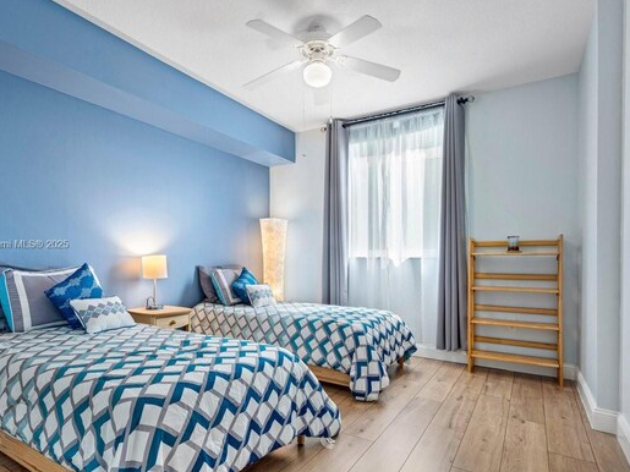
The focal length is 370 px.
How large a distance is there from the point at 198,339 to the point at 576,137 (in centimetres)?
364

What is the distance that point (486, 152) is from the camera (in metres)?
3.83

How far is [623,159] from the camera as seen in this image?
2.33 metres

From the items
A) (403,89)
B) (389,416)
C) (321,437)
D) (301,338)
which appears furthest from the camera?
(403,89)

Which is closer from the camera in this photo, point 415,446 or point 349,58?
point 415,446

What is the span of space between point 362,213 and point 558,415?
2.70 m

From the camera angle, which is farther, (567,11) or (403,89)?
(403,89)

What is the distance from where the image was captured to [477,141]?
3.88 meters

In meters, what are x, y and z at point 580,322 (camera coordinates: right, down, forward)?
(2.31, 0.76, 3.28)

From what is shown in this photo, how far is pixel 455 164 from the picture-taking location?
3.84m

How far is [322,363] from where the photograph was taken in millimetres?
3062

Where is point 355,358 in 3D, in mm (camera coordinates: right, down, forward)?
(314, 965, 2901)

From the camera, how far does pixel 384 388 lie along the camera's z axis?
299cm

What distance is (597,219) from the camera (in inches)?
95.8

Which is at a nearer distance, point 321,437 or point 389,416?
point 321,437

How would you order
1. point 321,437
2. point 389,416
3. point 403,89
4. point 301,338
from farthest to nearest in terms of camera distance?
point 403,89 > point 301,338 > point 389,416 > point 321,437

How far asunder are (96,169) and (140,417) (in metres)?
2.61

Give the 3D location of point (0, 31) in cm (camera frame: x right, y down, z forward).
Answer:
(-189, -123, 223)

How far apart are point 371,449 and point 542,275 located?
233 centimetres

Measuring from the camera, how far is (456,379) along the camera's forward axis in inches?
132

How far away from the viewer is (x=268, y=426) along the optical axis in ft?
6.03

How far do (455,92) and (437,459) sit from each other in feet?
11.0

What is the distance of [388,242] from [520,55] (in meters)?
2.13
